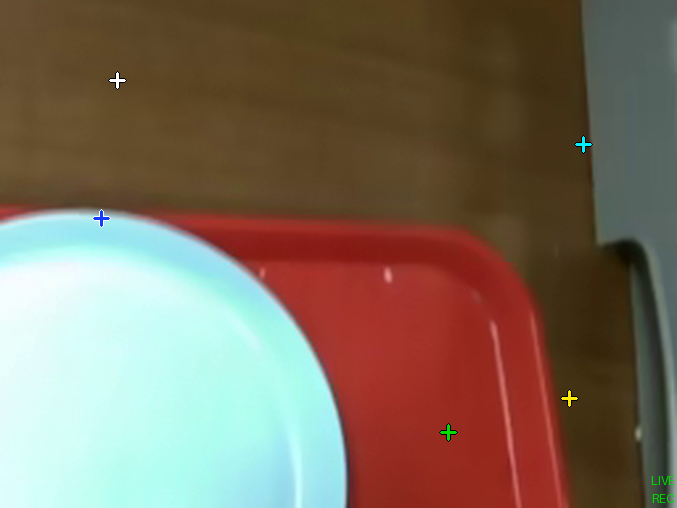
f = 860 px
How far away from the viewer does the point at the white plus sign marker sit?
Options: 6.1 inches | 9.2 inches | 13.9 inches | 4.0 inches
13.9 inches
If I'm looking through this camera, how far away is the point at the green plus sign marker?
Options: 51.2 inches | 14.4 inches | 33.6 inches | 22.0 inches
14.4 inches
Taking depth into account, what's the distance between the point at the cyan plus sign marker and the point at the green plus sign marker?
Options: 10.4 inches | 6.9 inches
6.9 inches
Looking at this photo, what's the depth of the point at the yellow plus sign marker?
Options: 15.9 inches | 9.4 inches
15.9 inches
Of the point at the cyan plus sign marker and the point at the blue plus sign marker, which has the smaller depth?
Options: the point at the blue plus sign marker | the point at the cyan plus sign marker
the point at the blue plus sign marker
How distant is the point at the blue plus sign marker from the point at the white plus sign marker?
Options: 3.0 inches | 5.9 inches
3.0 inches
